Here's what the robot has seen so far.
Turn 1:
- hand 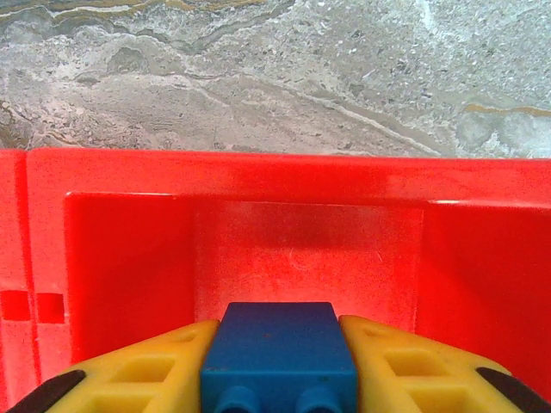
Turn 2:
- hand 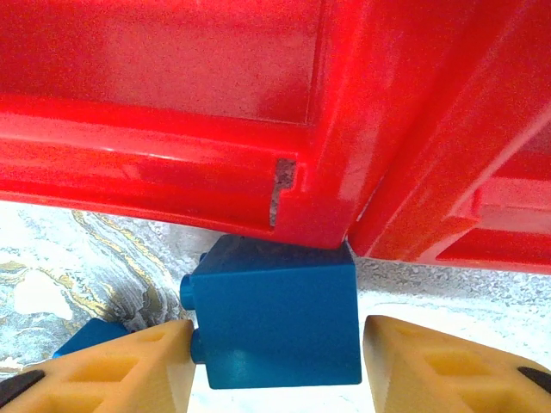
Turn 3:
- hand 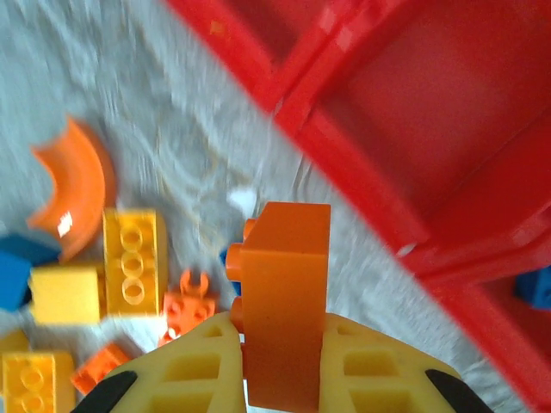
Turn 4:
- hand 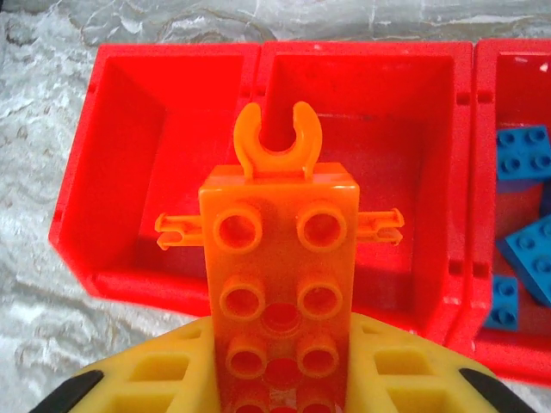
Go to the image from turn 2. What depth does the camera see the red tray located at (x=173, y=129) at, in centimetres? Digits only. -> 5.9
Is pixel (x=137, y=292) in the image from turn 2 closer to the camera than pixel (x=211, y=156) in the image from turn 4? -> Yes.
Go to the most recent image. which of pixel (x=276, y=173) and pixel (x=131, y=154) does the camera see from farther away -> pixel (x=131, y=154)
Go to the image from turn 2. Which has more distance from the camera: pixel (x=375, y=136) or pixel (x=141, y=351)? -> pixel (x=141, y=351)
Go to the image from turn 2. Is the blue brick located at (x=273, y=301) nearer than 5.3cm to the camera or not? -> No.
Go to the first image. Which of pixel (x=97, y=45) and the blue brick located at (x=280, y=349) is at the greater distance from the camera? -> pixel (x=97, y=45)
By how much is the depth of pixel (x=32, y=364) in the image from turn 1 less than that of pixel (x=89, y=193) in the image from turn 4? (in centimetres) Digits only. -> 15.4
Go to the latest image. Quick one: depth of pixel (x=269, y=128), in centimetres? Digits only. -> 20.7
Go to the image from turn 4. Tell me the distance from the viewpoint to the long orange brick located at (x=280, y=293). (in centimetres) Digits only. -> 7.3
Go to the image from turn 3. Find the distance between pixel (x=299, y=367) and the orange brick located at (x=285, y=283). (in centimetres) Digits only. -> 2.4
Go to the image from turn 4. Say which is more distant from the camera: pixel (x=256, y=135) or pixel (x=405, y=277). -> pixel (x=405, y=277)
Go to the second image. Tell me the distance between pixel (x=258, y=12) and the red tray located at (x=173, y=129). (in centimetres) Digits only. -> 5.2
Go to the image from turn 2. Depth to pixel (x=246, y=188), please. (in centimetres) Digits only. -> 6.3
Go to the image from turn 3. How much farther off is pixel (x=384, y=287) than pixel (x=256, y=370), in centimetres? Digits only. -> 13.8
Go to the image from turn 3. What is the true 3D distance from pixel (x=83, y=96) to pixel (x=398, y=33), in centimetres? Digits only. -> 20.4
